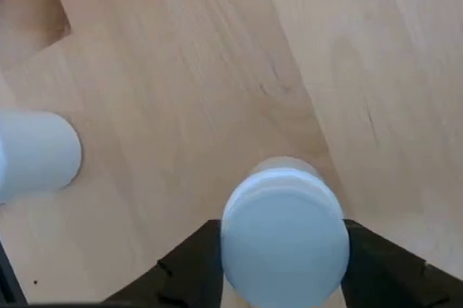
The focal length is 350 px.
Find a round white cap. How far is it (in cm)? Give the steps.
Location: (284, 232)
Opposite edges: (221, 240), (348, 240)
Size in pixels = 348 - 221 = 127 px
Real size ≈ 3.3 cm
Depth = focal length * real size / size in pixels = 350 * 3.3 / 127 = 9.1 cm
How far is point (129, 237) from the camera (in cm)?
18.4
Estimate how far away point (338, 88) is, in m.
0.15
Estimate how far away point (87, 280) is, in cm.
19.3
